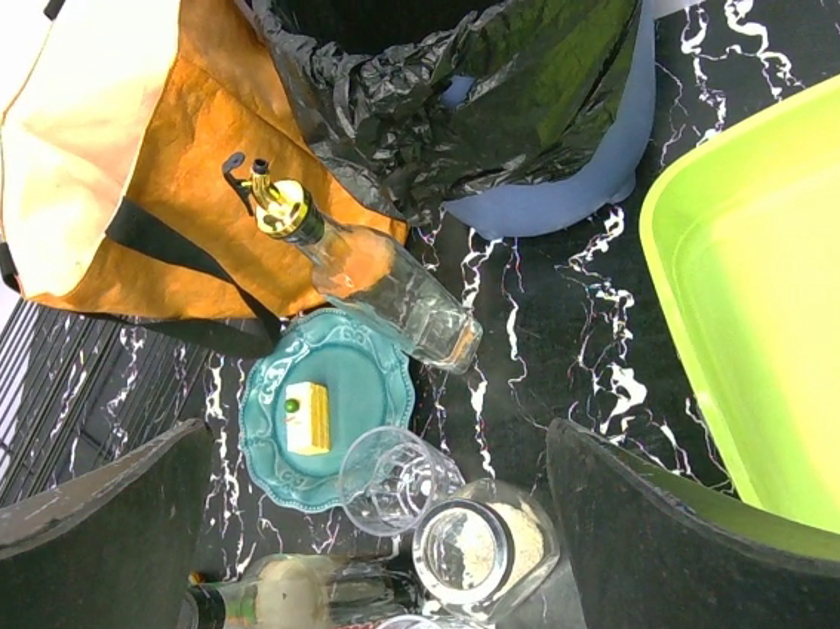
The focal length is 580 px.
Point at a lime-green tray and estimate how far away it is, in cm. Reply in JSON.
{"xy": [748, 222], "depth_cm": 44.9}
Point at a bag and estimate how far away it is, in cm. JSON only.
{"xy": [368, 67], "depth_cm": 30.1}
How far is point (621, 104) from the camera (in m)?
0.40
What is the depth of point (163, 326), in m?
0.59
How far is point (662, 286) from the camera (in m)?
0.40
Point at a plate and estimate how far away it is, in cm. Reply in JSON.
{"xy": [328, 348], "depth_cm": 60.7}
